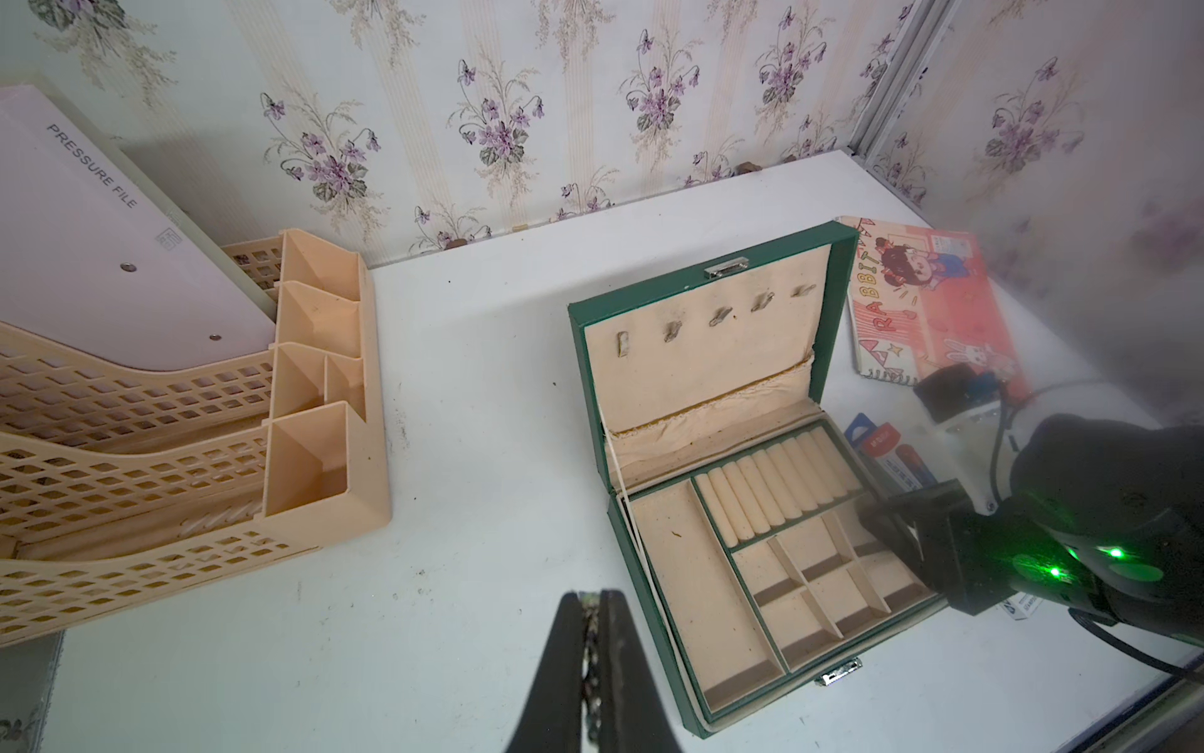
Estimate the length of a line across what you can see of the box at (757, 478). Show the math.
True size ≈ 29.3 cm
Edges: (706, 262), (805, 682)
Size in pixels = √((805 − 706)² + (682 − 262)²) = 432 px
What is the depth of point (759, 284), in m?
0.335
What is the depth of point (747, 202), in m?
0.676
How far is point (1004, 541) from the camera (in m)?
0.265
